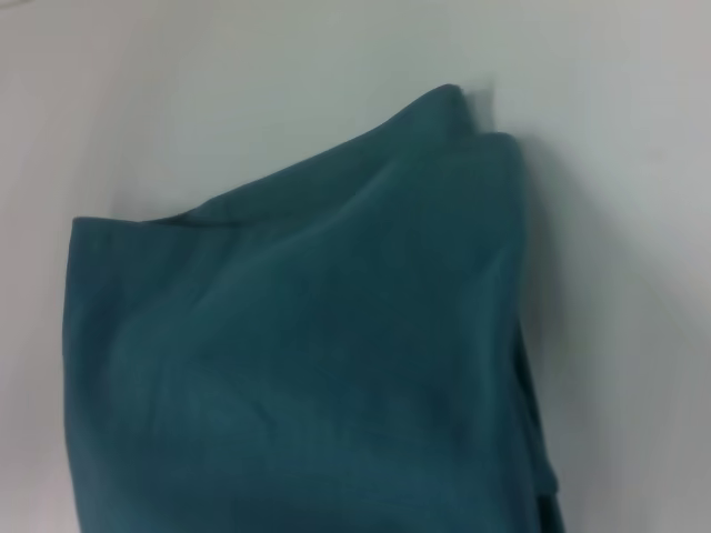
distance camera to pixel <111, 170>: 47.8 cm
true distance pixel <430, 26> to pixel <288, 212>: 12.5 cm
pixel <622, 450> distance to camera: 26.0 cm
farther of pixel <292, 132> and pixel <574, 290>: pixel <292, 132>
pixel <288, 212> z distance from camera: 37.1 cm
viewer distance to pixel <430, 26>: 35.9 cm
camera depth of pixel <491, 118>: 32.7 cm
distance from pixel <574, 290> to pixel <491, 118>: 9.6 cm
